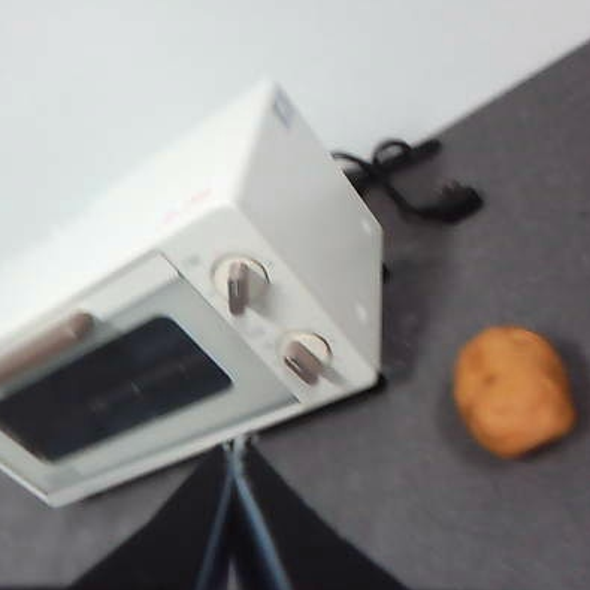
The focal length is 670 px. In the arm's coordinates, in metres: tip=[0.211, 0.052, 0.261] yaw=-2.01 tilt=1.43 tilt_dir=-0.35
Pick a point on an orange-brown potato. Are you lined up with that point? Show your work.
Orange-brown potato: pixel (511, 384)
Going straight down, the gripper lands: below the image
Gap right in the image ≈ 0.058 m
Gap up in the image ≈ 0.199 m
Image right, in the arm's axes = (cos(yaw), sin(yaw)) = (cos(-2.01), sin(-2.01)) = (-0.425, -0.905)
Image up, in the arm's axes = (-sin(yaw), cos(yaw)) = (0.905, -0.425)
Move = gap right × image right + gap up × image up = 0.058 × (-0.425, -0.905) + 0.199 × (0.905, -0.425) = (0.155, -0.137) m
Goal = tip + move = (0.211, 0.052) + (0.155, -0.137) = (0.366, -0.085) m
Distance to move = √(0.155² + (-0.137)²) = 0.207 m
Lined up (within 0.02 m)? 0.207 ≥ 0.02, so no
